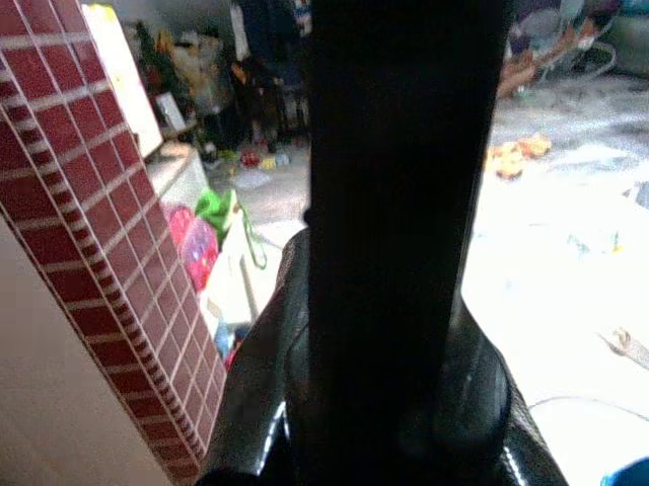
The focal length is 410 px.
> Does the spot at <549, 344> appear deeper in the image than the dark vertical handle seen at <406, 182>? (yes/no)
Yes.
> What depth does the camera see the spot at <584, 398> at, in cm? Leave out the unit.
90
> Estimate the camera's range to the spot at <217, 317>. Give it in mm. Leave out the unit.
861
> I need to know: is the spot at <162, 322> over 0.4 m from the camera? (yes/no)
Yes.
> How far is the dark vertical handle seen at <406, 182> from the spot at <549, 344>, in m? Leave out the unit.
1.15
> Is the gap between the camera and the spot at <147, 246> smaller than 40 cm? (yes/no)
No.
